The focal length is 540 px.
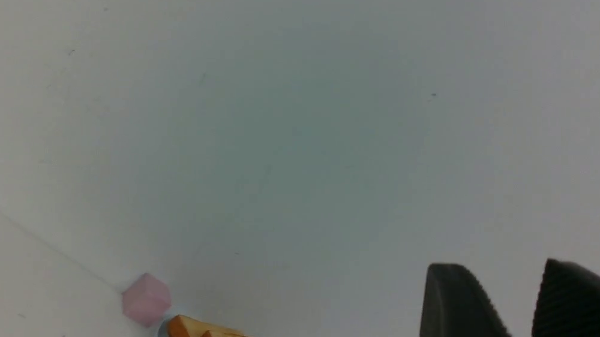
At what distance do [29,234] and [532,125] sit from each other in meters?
0.547

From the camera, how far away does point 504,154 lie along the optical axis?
2.060ft

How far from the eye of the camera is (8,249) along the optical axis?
1.586ft

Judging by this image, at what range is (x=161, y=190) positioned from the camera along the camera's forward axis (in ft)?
1.866

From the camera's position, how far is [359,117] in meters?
0.588

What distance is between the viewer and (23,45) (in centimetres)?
48.1

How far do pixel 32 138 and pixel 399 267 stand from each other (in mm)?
441

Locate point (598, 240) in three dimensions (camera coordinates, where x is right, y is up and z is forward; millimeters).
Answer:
(382, -92, 702)

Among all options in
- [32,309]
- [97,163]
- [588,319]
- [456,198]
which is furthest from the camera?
[456,198]

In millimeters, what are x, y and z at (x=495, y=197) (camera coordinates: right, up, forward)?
(234, -35, 651)

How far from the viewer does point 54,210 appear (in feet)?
1.771

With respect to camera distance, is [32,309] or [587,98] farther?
[587,98]

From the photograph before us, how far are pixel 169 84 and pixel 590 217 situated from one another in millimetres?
535

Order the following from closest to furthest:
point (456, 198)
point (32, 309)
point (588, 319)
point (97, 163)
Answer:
1. point (588, 319)
2. point (32, 309)
3. point (97, 163)
4. point (456, 198)

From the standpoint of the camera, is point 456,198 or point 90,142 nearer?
point 90,142

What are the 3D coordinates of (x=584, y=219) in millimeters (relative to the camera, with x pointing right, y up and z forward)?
(355, -64, 684)

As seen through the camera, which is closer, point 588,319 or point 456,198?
point 588,319

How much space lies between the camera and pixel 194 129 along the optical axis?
1.816 ft

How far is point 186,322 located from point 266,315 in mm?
139

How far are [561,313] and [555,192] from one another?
608 mm

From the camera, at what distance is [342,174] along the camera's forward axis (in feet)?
2.019

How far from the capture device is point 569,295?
10.8cm

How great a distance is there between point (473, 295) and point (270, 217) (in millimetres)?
524
